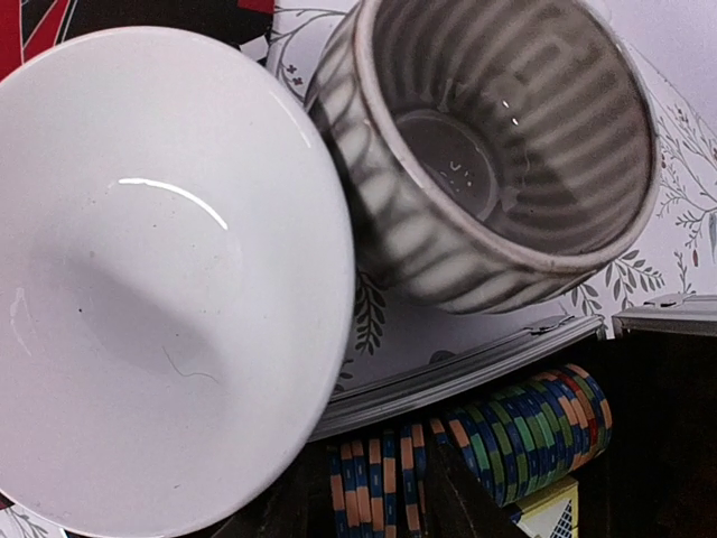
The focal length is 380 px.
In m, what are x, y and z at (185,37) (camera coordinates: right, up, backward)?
(-0.039, 0.051, -0.068)

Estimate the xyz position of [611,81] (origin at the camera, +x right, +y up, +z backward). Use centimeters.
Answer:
(7.3, 5.4, -8.6)

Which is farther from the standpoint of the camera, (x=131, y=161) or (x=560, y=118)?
(x=560, y=118)

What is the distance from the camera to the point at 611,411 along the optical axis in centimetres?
10.6

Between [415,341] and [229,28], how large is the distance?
15.1 cm

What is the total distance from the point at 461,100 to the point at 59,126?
0.456ft

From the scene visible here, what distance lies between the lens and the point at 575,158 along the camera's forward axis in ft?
0.37

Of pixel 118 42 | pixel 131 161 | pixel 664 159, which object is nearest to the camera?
pixel 118 42

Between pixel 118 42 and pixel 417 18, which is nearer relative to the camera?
pixel 118 42

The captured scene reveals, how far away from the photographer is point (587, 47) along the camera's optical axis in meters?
0.09

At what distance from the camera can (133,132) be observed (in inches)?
3.29

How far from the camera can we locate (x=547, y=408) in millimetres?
103

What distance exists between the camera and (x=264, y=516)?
0.201 feet

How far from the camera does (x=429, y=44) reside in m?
0.12

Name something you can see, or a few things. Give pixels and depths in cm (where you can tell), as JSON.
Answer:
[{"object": "grey striped cup", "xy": [504, 147], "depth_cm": 13.9}, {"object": "white bowl", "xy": [147, 291]}]

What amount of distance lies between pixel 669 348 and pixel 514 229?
0.231ft

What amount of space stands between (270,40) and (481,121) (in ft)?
0.31

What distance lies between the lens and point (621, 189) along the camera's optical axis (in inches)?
3.49
